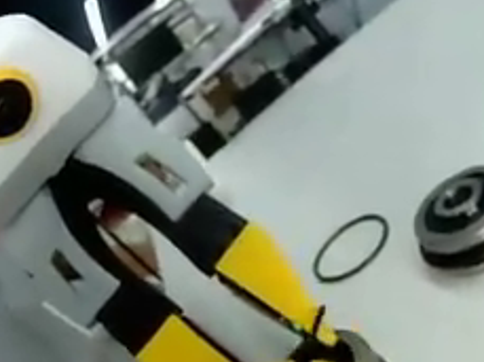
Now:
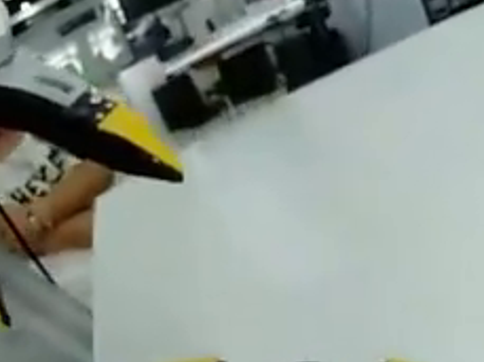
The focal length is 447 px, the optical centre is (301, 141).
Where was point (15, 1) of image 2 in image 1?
hidden
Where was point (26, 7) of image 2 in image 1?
hidden
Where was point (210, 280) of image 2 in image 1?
[261, 219]
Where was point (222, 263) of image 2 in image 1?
[269, 204]
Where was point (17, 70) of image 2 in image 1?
moved
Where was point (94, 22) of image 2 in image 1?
hidden
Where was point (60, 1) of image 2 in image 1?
hidden
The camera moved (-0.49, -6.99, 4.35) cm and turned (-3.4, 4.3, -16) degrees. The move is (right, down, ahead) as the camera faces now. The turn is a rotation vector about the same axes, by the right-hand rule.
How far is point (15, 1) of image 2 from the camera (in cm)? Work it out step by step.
Match in image 1: hidden, so can't triangulate
Depth ~ 368.5 cm
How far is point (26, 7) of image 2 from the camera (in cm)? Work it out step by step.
Match in image 1: hidden, so can't triangulate
Depth ~ 374.3 cm
